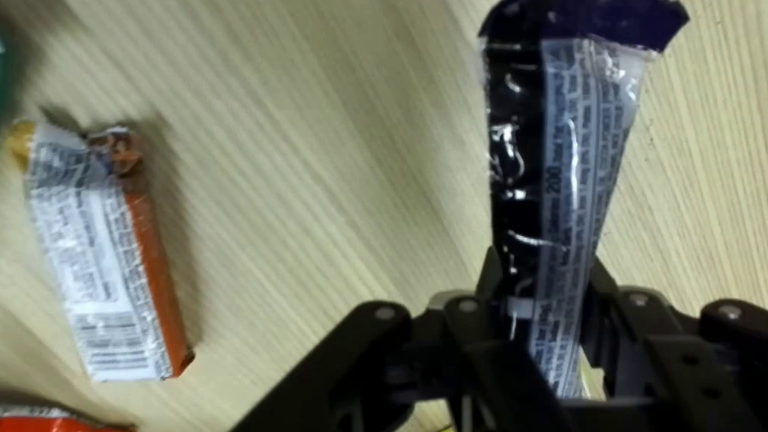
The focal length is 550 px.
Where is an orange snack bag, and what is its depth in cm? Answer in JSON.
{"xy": [89, 201], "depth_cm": 21.0}
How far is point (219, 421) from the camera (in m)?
0.307
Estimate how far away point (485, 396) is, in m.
0.092
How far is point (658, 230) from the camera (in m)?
0.282
